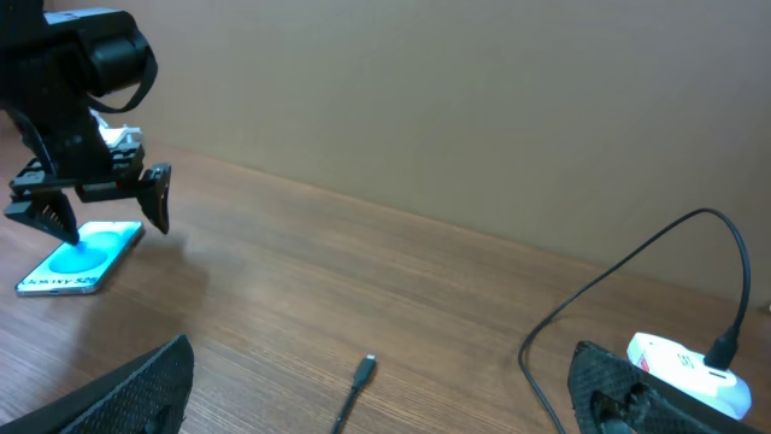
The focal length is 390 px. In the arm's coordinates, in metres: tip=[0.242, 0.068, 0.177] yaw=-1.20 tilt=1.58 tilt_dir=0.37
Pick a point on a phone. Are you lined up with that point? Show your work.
Phone: pixel (74, 271)
Going straight down, the gripper lands: below the image
Error right in the image ≈ -0.291 m
Error up in the image ≈ 0.259 m
Image right, in the arm's axes = (cos(yaw), sin(yaw)) = (cos(-1.20), sin(-1.20)) = (0.362, -0.932)
Image up, in the arm's axes = (-sin(yaw), cos(yaw)) = (0.932, 0.362)
Move = error right × image right + error up × image up = -0.291 × (0.362, -0.932) + 0.259 × (0.932, 0.362) = (0.136, 0.365) m
Target = tip + move = (0.242, 0.068) + (0.136, 0.365) = (0.378, 0.433) m
Length of the move = √(0.136² + 0.365²) = 0.390 m
Lined up (within 0.02 m)? 0.390 ≥ 0.02, so no
